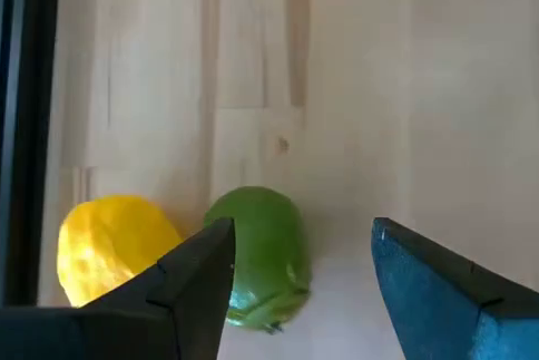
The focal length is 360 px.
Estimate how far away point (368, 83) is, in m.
0.152
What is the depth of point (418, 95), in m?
0.147
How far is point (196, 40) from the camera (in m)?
0.173
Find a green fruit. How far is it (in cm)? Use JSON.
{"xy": [260, 258], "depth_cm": 12.2}
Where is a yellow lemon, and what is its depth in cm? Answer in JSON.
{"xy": [115, 249], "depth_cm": 12.8}
